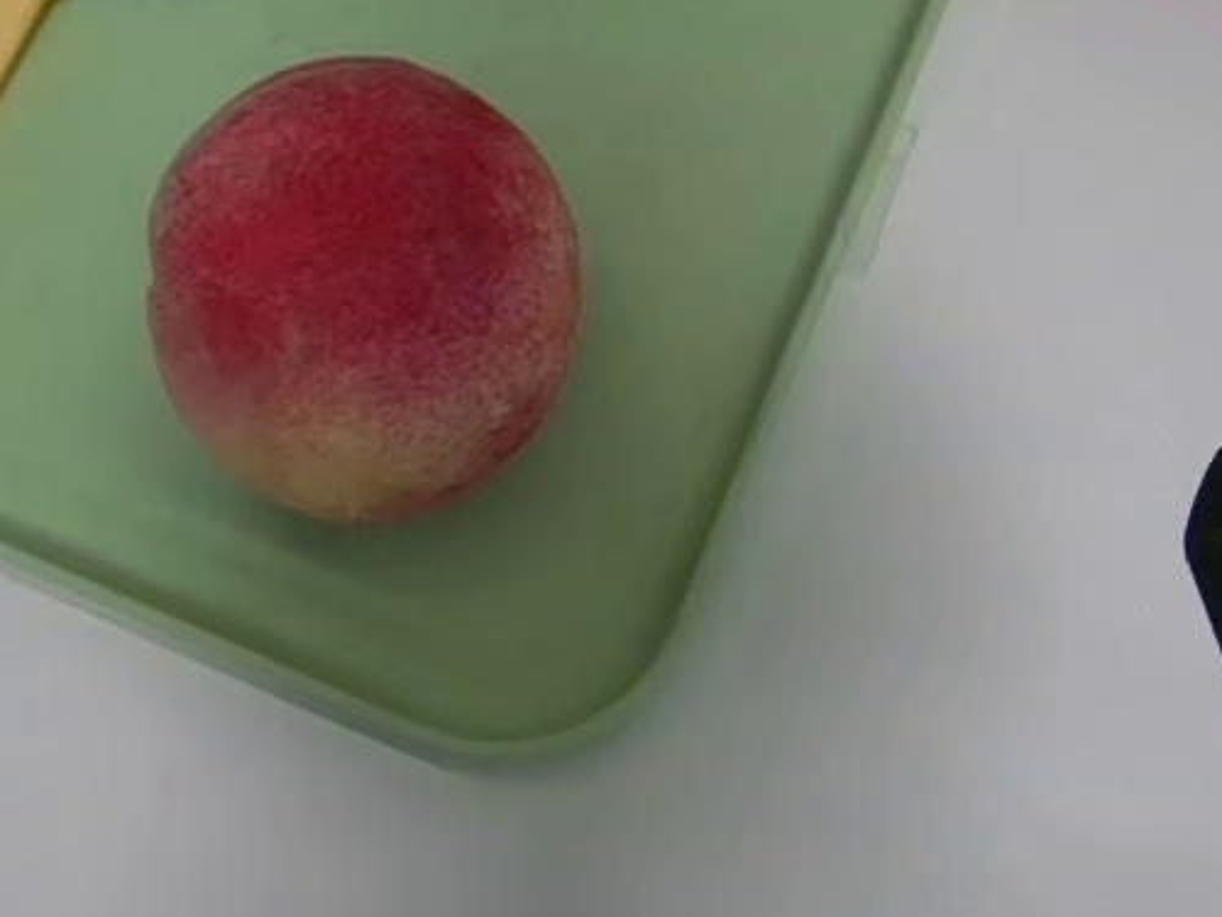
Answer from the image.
**In this image, is the peach narrower than 4 cm? Answer yes or no.**
No.

